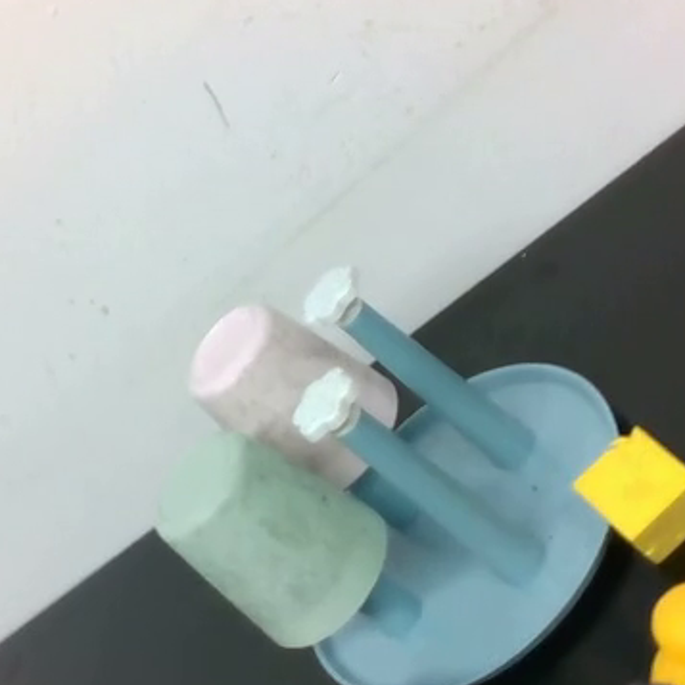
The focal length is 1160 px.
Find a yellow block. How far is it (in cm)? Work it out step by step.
Pixel: (649, 496)
Edge pixels: (614, 527), (680, 461)
Span in pixels = sqrt((680 - 614)^2 + (527 - 461)^2) = 93 px
Physical span: about 3.1 cm
Distance from the camera = focal length * physical span / span in pixels = 1160 * 3.1 / 93 = 38.7 cm
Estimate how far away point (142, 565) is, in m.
0.698
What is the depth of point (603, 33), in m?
0.515
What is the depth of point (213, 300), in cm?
61.6
